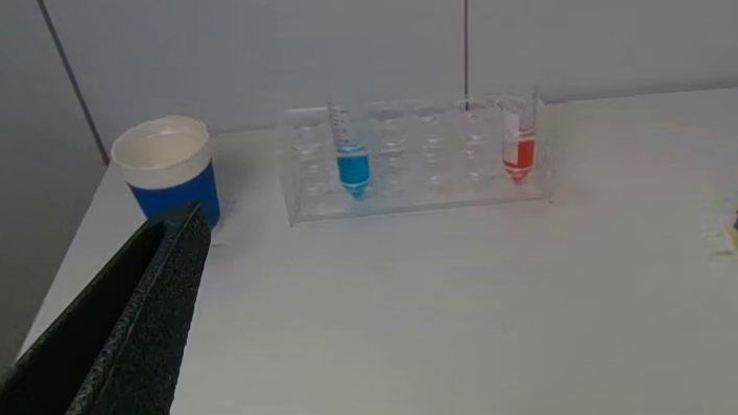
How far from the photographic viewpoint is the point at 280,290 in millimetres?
573

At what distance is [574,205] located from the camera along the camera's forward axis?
612 millimetres

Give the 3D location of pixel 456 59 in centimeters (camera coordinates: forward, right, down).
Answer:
(72.8, 9.6, -15.8)

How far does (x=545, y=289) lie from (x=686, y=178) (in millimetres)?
201

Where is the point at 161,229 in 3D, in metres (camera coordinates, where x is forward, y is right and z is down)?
(0.112, -0.033, 0.004)

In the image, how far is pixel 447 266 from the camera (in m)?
0.57

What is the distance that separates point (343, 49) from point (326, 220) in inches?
7.85

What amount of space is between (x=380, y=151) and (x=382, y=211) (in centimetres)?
7.0

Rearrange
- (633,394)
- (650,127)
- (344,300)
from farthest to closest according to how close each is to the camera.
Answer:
(650,127) → (344,300) → (633,394)

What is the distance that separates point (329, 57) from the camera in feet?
2.38

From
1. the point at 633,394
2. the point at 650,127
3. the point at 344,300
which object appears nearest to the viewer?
the point at 633,394

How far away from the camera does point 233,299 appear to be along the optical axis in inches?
22.47

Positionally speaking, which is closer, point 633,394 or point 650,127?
point 633,394

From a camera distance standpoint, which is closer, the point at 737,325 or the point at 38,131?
the point at 737,325

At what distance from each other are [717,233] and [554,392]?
0.748 ft

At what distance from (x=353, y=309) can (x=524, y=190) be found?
0.21 meters

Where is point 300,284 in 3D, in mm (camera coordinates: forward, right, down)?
(577, -57, 66)

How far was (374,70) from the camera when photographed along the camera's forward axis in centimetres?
73.5

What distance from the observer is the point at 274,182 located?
0.68 m

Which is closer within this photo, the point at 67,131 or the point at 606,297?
the point at 606,297

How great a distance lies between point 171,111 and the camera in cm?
76.6

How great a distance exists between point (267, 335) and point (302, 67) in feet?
1.04

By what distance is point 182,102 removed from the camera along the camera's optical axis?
758 millimetres
